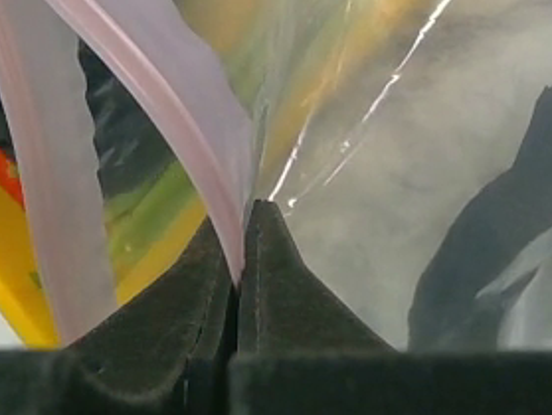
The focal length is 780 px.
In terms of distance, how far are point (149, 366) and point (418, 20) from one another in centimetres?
33.3

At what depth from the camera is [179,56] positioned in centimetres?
11.3

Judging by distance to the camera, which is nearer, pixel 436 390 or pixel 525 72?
pixel 436 390

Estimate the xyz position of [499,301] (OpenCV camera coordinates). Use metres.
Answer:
(0.100, 0.041, 0.353)

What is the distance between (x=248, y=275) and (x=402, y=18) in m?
0.287

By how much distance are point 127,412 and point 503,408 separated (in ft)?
0.069

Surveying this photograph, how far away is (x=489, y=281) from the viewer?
0.355 metres

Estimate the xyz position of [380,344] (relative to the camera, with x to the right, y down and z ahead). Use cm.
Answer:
(1.1, 1.4, 8.4)

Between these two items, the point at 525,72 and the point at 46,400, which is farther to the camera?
the point at 525,72

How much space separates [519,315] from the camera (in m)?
0.351

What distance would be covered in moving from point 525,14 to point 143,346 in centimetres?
33.8

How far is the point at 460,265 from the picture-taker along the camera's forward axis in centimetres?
36.4

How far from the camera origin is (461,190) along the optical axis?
0.379 m

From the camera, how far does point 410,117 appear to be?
15.28 inches

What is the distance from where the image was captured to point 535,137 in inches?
14.30

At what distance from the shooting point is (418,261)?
15.10 inches

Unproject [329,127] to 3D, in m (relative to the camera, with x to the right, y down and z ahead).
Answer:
(0.027, -0.040, 0.387)

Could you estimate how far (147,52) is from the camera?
0.107m

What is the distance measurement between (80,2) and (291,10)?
26.7 centimetres

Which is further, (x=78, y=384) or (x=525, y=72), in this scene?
(x=525, y=72)
